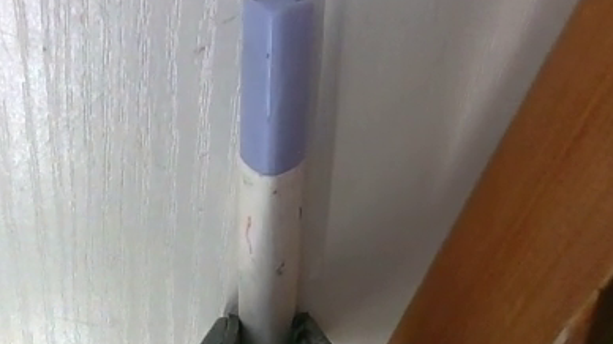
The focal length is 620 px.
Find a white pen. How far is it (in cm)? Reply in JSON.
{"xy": [272, 246], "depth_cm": 12.7}
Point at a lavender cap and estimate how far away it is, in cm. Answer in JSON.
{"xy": [277, 81], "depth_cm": 10.8}
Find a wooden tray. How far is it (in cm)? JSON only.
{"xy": [528, 239], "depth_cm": 10.2}
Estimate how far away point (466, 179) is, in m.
0.127
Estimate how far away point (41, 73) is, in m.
0.116
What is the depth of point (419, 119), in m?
0.120
